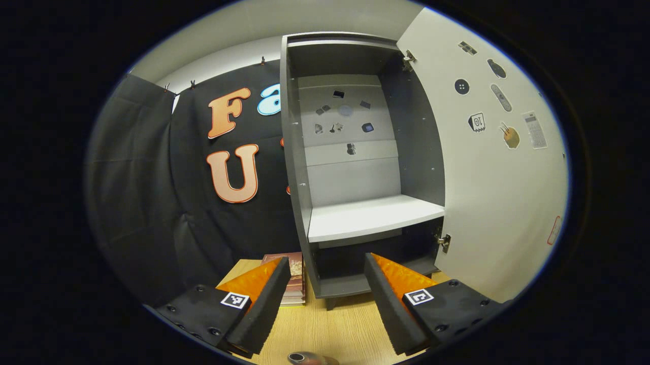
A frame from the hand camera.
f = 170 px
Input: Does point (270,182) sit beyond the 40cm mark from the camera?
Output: Yes
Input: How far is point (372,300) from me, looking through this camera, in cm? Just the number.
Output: 38.2
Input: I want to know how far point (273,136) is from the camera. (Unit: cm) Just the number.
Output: 68.8
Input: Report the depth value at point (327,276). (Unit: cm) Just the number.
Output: 40.8
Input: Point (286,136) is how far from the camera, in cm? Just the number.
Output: 27.9
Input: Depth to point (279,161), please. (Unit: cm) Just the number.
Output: 69.9
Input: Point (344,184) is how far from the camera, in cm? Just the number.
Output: 59.5
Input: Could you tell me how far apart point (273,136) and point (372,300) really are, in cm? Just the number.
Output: 84.2
